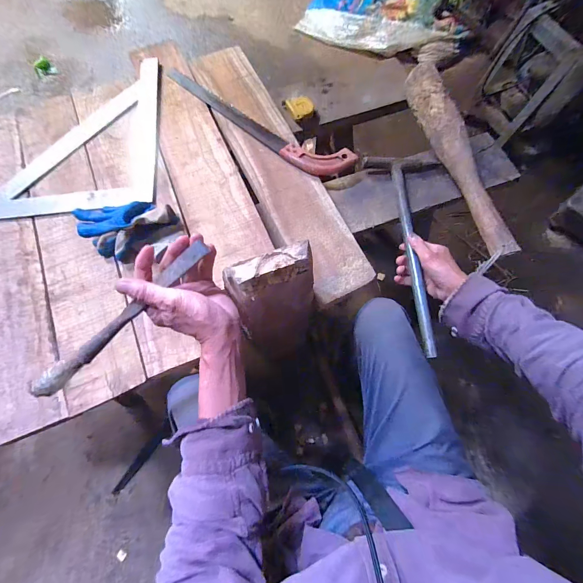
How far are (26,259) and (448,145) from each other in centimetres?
84.4

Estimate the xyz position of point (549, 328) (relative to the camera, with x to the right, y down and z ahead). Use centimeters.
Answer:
(34.1, 4.9, 39.1)

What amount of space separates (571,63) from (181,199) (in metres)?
1.284

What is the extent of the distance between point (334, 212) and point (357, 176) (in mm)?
127

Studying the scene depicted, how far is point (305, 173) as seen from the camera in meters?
0.607

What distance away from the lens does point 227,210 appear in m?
0.577

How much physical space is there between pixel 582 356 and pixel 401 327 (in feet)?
0.712

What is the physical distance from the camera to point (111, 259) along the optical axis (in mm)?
538

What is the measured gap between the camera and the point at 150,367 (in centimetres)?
48.3

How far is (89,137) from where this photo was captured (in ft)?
2.075

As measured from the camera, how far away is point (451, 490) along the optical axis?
43.8 centimetres

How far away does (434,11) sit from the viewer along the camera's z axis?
1.369m

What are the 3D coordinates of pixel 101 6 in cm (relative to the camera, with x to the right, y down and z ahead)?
(-104.3, -156.4, 162.7)

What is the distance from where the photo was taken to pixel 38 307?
0.515m

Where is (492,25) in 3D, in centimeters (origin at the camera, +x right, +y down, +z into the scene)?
(95.0, -125.9, 140.2)

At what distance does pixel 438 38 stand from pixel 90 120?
1.610 meters

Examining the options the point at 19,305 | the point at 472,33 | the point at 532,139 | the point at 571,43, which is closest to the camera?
the point at 19,305

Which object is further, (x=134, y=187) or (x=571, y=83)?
(x=571, y=83)

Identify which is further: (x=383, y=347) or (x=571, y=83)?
(x=571, y=83)

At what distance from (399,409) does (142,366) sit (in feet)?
1.382

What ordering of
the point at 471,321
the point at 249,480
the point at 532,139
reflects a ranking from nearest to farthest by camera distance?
the point at 249,480, the point at 471,321, the point at 532,139

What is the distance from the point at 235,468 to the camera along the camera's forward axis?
0.320 m

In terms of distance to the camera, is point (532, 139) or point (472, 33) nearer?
point (532, 139)
